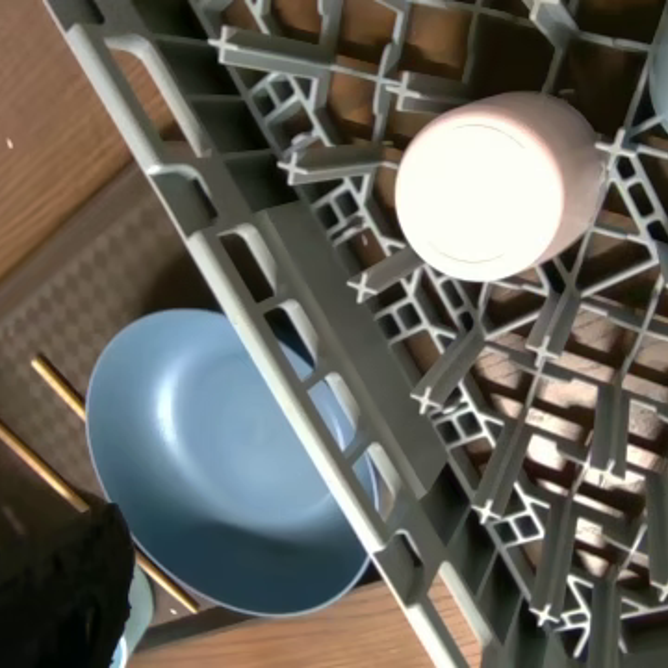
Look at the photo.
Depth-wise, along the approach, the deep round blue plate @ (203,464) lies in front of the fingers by 269 mm.
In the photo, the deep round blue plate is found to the left of the gripper.
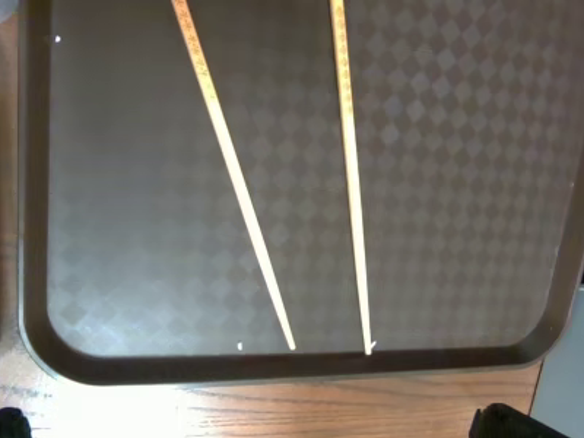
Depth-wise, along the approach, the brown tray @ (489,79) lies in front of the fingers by 278 mm.
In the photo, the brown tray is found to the right of the gripper.
